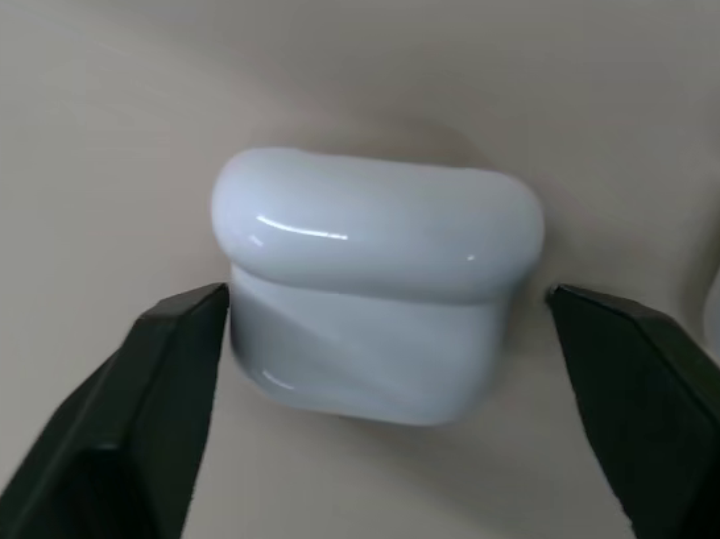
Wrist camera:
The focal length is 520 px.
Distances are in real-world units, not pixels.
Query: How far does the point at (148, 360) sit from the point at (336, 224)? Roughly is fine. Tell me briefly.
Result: Approximately 0.03m.
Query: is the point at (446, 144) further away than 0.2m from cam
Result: no
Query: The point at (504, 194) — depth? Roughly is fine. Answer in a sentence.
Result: That's 0.08m.
